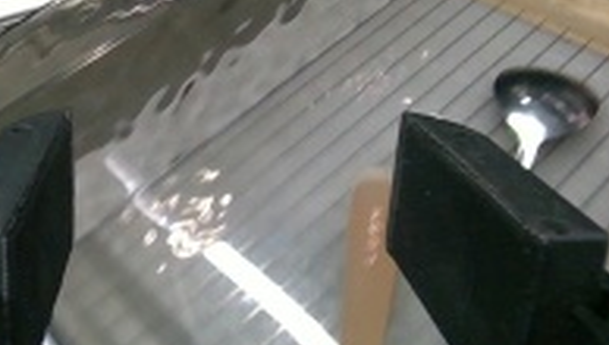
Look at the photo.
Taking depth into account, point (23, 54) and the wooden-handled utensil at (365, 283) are 0.139 m apart.
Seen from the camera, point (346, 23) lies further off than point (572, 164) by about 0.047 m.
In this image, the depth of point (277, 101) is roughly 0.294 m.
